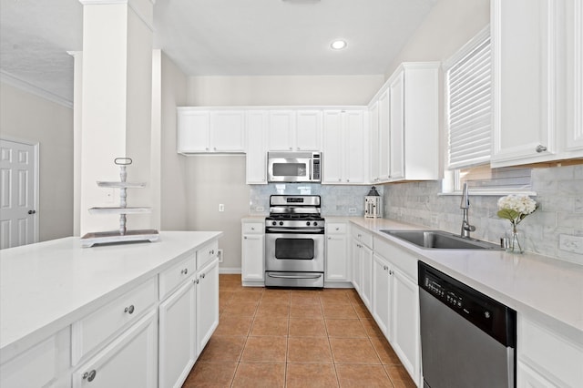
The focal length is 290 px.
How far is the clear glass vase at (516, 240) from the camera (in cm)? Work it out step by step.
Opposite edges: (517, 224), (515, 253)
Real size ≈ 15.8 cm
Size in the image = sqrt((517 - 515)^2 + (253 - 224)^2) = 29 px
Depth = focal length * real size / size in the image = 290 * 15.8 / 29 = 158.0 cm
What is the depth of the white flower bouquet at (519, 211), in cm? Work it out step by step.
Opposite edges: (497, 207), (538, 207)
Real size ≈ 20.9 cm
Size in the image = 538 - 497 = 41 px
Depth = focal length * real size / size in the image = 290 * 20.9 / 41 = 147.8 cm
